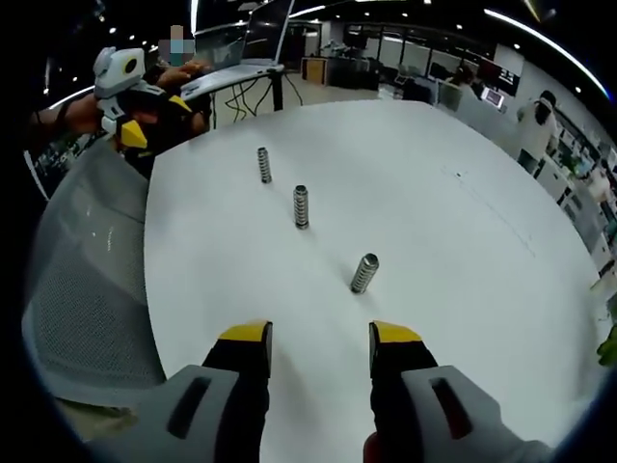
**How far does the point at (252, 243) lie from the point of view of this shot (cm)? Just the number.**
23.6

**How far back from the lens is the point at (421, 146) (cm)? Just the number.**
42.2

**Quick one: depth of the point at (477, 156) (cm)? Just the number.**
44.4

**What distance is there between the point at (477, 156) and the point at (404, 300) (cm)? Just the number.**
56.7

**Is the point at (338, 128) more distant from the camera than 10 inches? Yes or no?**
yes

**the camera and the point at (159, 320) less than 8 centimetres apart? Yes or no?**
no

